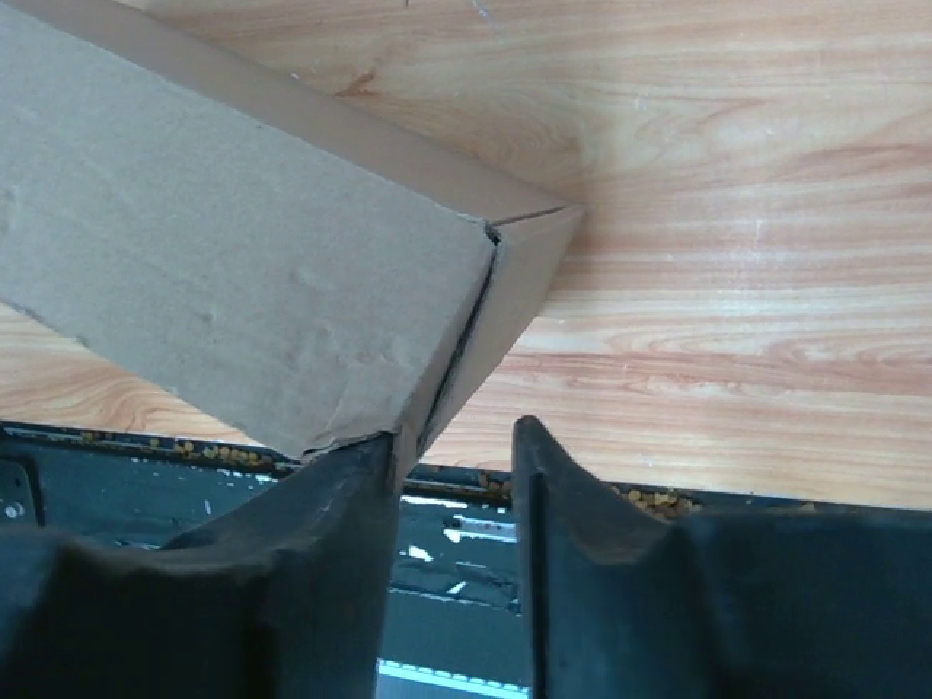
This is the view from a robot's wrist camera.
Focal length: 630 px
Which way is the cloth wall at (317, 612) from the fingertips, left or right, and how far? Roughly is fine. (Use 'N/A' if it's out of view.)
N/A

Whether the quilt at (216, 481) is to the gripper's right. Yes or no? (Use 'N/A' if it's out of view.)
N/A

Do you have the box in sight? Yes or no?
yes

